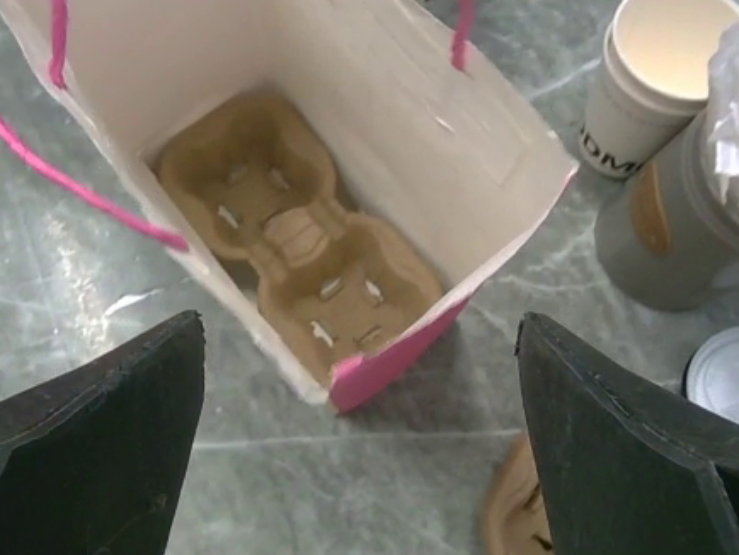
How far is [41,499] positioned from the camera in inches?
3.20

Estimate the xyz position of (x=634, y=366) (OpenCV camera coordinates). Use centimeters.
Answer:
(18.8, 6.3, 47.4)

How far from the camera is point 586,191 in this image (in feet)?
1.651

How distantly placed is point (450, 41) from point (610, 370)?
16.5 centimetres

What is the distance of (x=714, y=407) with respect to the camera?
17.71 inches

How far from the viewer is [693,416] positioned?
0.290 feet

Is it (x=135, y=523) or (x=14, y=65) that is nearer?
(x=135, y=523)

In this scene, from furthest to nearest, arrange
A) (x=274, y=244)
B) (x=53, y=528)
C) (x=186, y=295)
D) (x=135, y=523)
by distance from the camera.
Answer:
(x=186, y=295), (x=274, y=244), (x=135, y=523), (x=53, y=528)

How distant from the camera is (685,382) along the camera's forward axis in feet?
1.511

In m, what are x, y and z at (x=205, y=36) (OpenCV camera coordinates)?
(-0.094, -0.139, 0.380)

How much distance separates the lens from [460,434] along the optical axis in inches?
18.02

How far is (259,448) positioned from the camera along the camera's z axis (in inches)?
17.73

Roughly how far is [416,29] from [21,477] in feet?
0.715

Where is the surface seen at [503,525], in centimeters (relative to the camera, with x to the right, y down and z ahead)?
(7.7, 14.3, 39.1)

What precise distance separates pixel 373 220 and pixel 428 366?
0.109m

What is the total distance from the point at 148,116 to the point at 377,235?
163 millimetres

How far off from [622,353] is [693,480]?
1.437 feet

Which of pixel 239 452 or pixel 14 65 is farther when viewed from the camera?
pixel 14 65

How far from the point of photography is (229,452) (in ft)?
1.474

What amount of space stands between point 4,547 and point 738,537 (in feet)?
0.241

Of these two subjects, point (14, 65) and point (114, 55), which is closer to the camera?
point (114, 55)

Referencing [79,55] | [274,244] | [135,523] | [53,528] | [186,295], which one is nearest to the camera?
[53,528]

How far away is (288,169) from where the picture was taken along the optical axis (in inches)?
18.72
